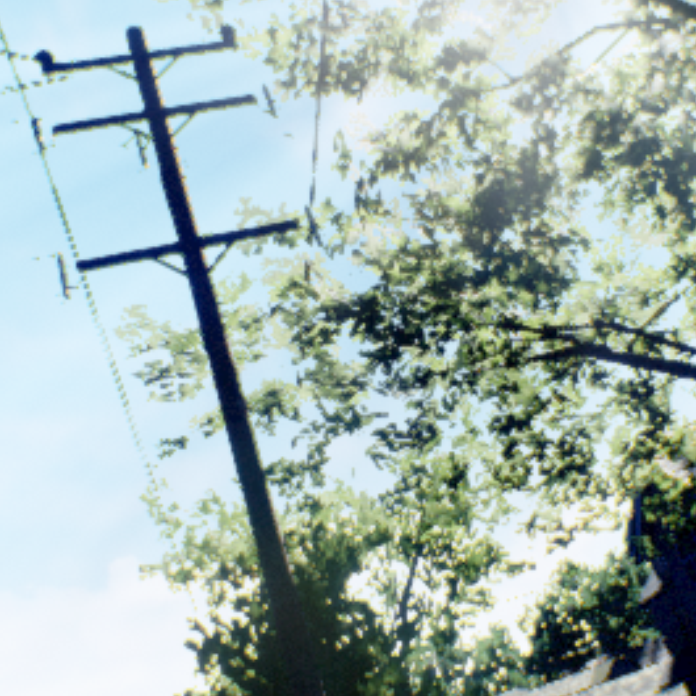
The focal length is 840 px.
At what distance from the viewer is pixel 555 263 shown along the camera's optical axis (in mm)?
10369

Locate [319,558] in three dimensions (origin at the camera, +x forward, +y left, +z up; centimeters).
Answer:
(850, 27, -210)

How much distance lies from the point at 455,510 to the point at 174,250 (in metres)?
8.40

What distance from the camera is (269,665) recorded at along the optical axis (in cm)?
810

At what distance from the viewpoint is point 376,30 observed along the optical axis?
34.0ft

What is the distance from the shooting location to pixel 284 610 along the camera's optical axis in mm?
6359

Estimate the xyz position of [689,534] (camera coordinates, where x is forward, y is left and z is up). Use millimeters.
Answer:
(23635, -9833, -5336)

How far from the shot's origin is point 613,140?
9.85m

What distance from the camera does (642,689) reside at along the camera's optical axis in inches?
1923

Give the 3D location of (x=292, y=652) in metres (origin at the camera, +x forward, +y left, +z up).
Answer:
(6.22, 0.39, -2.22)

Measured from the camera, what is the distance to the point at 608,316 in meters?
14.0

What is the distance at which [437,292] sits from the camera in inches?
421

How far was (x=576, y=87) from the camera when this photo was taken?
370 inches
